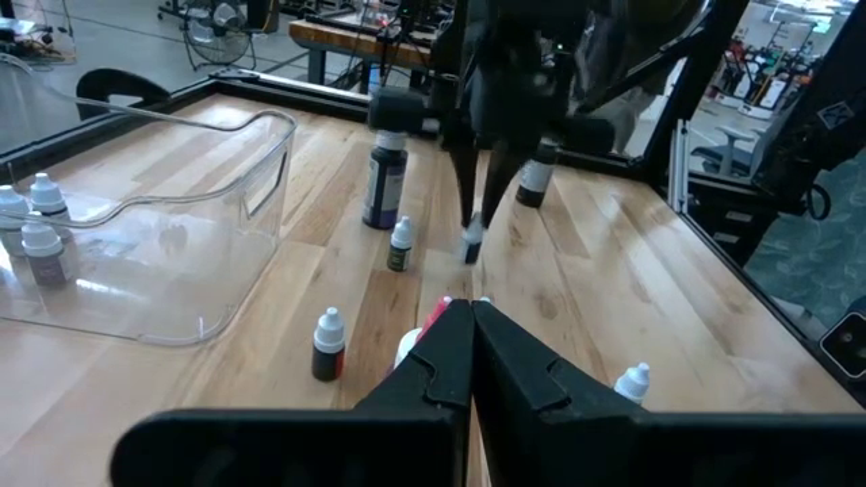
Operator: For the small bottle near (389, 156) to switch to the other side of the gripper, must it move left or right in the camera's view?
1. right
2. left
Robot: 1
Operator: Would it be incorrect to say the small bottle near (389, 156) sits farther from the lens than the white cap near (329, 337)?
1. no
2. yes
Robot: 1
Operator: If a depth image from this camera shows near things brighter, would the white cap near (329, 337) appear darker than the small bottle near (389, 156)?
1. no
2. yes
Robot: 1
